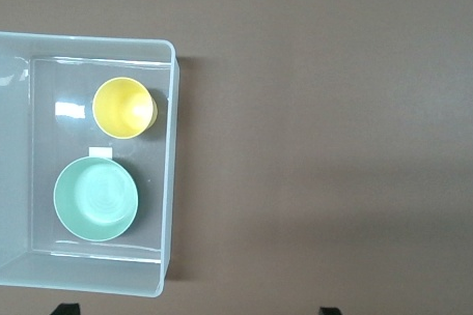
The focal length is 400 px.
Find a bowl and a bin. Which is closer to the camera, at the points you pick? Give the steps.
Bowl: pixel (96, 198), depth ≈ 60.4 cm
Bin: pixel (3, 162), depth ≈ 54.7 cm
Comparison: 54.7 < 60.4
Answer: bin
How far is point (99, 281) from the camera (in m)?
0.538
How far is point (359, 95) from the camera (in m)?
0.577
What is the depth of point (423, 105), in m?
0.575
